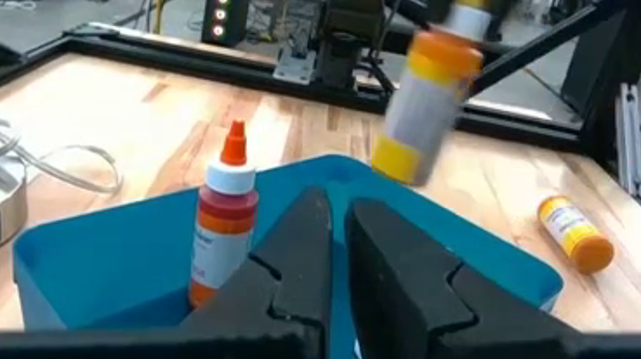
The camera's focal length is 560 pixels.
<question>Sorting the image centre and the teal tray at pixel <101, 261> by x descending, which comes first, the object or the centre?</question>
<answer>the centre</answer>
<question>If you ran np.flipud on the photo, which side would the teal tray at pixel <101, 261> appear on, right or left?</question>
<answer>left</answer>
